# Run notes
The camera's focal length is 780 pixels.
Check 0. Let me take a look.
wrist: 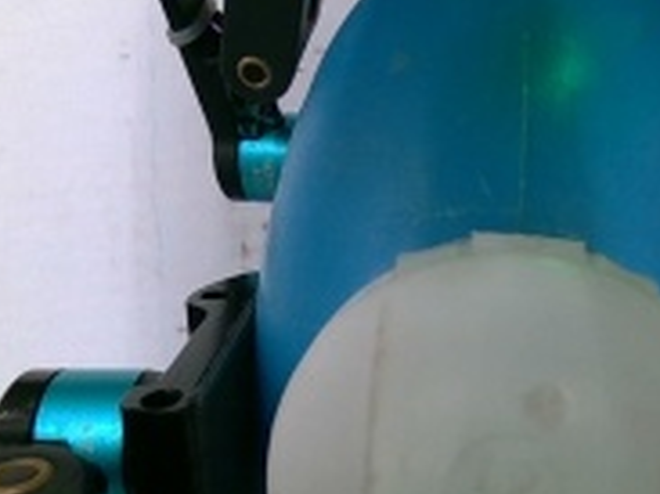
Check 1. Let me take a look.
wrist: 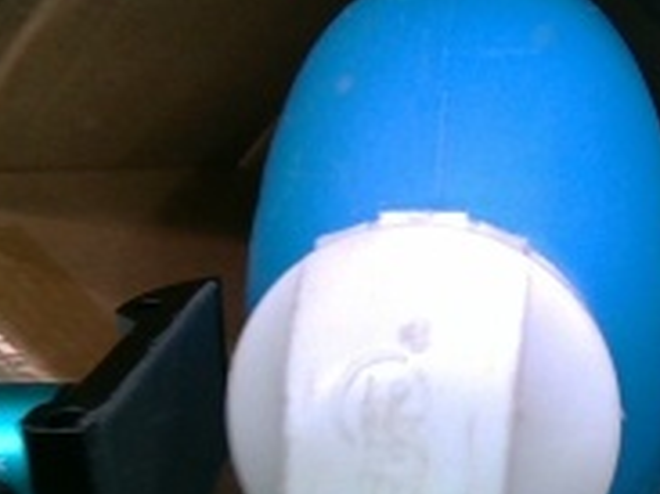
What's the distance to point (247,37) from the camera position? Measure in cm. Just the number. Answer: 18.1
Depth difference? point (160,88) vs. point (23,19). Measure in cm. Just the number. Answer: 5.4
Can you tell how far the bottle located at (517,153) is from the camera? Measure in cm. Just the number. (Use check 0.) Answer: 7.1
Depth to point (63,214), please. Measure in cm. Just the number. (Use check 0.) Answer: 37.2
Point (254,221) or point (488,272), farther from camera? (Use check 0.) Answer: point (254,221)
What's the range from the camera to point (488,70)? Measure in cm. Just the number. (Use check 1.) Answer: 7.7
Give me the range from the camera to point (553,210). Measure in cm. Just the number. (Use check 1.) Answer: 7.0
